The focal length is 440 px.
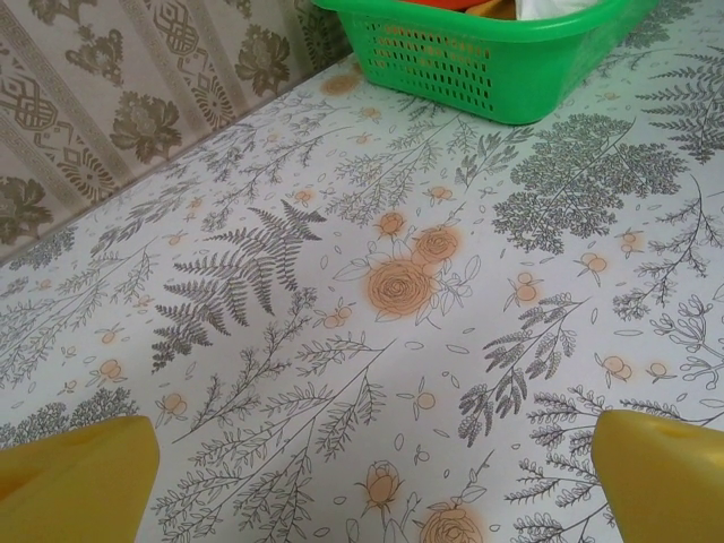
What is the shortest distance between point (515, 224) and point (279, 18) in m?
0.340

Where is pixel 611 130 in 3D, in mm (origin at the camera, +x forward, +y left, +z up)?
(336, -189, 109)

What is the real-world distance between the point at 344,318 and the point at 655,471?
0.209m

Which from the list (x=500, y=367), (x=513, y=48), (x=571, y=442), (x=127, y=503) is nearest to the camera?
(x=127, y=503)

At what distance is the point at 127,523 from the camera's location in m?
0.085

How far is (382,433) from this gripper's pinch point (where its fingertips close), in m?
0.142

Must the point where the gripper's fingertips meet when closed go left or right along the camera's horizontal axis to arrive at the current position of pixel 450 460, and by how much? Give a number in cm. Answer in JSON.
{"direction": "right", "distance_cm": 3.9}

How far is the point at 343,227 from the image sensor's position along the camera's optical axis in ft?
1.061

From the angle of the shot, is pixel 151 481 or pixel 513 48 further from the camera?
pixel 513 48

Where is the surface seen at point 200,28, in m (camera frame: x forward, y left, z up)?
(0.411, 0.156, 0.229)

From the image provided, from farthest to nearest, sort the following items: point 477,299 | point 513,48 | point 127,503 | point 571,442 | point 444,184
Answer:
point 444,184 → point 513,48 → point 477,299 → point 571,442 → point 127,503

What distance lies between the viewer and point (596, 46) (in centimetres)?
33.1

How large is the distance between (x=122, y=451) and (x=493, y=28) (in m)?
0.292

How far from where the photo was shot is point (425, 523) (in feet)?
0.650

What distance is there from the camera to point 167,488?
0.751ft

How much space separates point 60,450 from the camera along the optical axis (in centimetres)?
7.5

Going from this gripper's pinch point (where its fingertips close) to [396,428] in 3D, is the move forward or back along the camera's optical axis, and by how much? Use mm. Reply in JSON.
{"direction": "forward", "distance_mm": 133}

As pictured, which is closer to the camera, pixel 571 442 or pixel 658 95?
pixel 571 442

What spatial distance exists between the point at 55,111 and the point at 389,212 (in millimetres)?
300

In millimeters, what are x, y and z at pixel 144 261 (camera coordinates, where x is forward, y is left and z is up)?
(339, 172, 8)

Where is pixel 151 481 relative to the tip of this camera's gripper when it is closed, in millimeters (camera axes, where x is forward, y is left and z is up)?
(0, 48, -11)

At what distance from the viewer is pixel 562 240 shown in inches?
11.06

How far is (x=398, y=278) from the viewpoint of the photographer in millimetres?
286

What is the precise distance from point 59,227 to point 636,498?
489mm

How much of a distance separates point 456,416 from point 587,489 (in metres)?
0.065

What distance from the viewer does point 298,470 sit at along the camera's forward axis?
0.223 m

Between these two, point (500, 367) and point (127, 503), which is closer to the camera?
point (127, 503)
